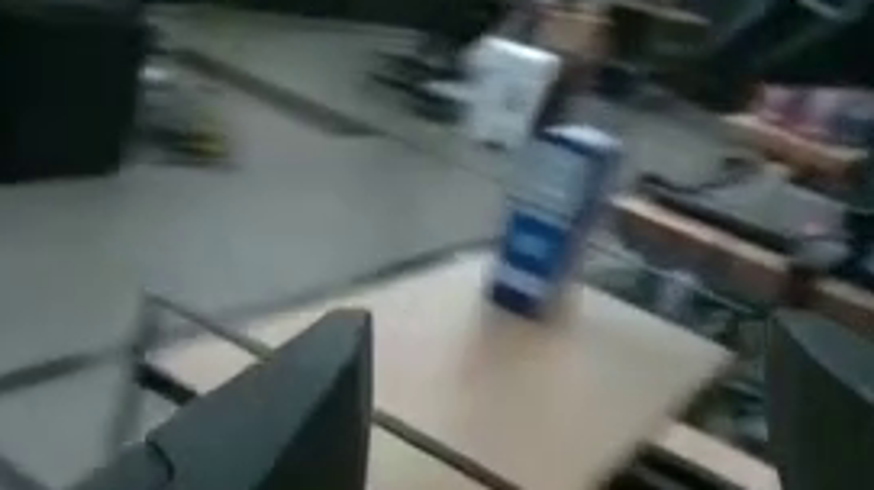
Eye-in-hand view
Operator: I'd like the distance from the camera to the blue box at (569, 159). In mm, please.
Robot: 684 mm
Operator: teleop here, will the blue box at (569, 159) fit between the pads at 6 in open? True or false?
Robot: true
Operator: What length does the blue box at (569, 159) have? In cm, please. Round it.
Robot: 14 cm
